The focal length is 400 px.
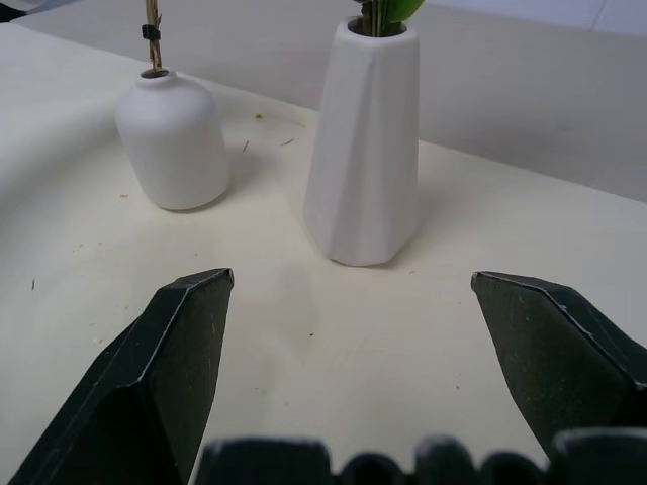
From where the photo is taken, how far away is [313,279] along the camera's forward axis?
270mm

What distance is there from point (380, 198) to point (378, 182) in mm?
11

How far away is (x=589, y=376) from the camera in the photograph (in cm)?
6.4

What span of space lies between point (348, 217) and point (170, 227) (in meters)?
0.145

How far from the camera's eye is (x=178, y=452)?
0.065 m

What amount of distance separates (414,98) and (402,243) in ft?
0.317

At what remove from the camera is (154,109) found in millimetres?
262

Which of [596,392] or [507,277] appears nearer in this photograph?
[596,392]

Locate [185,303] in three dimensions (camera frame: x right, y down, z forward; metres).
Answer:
(-0.024, 0.011, 0.073)

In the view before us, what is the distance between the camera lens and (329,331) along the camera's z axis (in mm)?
240

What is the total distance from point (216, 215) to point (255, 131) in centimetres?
12.2

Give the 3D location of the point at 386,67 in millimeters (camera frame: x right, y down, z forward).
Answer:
(33, -85, 192)

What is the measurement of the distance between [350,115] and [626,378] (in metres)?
0.176

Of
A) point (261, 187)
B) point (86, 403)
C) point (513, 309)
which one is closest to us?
point (86, 403)

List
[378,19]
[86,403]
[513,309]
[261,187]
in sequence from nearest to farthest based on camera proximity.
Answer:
[86,403], [513,309], [378,19], [261,187]

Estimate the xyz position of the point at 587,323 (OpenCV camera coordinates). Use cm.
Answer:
(4.5, 1.4, 6.7)

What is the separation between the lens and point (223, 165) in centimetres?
31.7

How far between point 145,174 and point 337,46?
0.556 ft

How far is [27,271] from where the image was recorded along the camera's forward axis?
27.3cm

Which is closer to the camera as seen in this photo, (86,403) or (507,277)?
(86,403)

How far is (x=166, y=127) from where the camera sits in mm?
264

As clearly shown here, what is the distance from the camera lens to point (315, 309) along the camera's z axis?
25.2 cm

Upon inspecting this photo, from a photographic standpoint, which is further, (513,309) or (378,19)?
(378,19)
